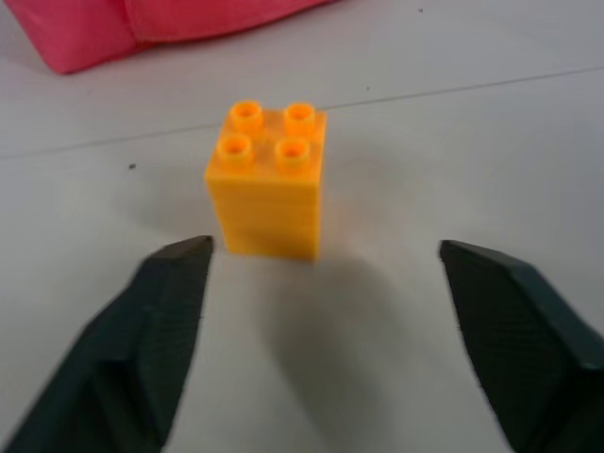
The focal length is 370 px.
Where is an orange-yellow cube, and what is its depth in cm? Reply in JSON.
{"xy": [269, 176], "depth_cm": 11.0}
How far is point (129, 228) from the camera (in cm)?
14.3
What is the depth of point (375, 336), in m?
0.112
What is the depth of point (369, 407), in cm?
9.9
